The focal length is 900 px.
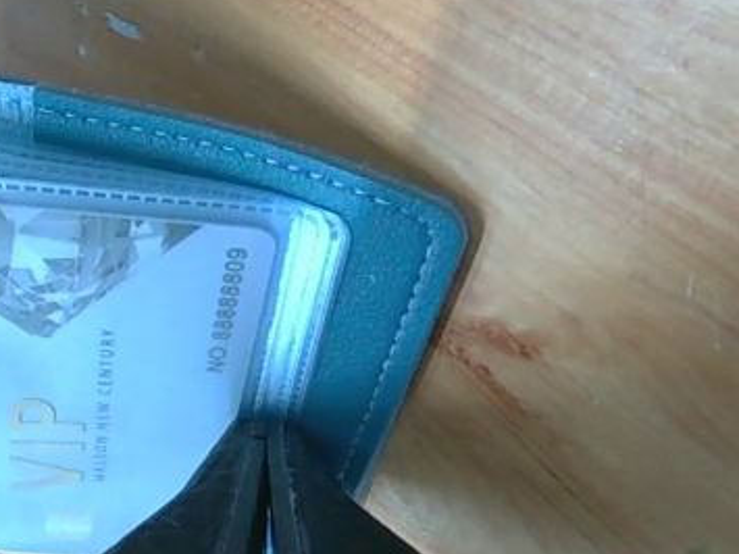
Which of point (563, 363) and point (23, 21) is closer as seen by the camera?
point (563, 363)

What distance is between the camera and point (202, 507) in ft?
0.324

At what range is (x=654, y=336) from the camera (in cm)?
10.3

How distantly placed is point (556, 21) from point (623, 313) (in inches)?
1.29

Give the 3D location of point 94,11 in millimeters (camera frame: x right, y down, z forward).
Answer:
(-45, -43, 144)

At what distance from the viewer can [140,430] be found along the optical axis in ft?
0.440

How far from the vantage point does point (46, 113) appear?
114 millimetres

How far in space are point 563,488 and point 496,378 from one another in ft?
0.055

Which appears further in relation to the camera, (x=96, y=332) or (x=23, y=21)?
(x=23, y=21)

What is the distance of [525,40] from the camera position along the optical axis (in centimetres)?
9.9

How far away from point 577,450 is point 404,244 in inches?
1.34

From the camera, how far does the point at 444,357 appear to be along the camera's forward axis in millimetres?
123

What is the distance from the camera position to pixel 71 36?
0.151 metres

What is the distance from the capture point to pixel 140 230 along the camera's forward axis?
4.54 inches

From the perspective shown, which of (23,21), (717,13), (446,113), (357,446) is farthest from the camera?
(23,21)

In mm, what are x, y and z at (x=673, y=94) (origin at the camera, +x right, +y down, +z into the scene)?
(29, -18, 92)

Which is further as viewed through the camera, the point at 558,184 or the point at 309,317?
the point at 309,317

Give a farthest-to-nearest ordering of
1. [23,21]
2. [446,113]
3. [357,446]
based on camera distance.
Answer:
[23,21], [357,446], [446,113]

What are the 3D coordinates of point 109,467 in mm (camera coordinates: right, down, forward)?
(-41, 30, 137)

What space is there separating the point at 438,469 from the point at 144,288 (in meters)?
0.050

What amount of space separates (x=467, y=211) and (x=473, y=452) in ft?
0.117

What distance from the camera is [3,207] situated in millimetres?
111

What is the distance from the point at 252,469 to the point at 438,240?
1.51 inches
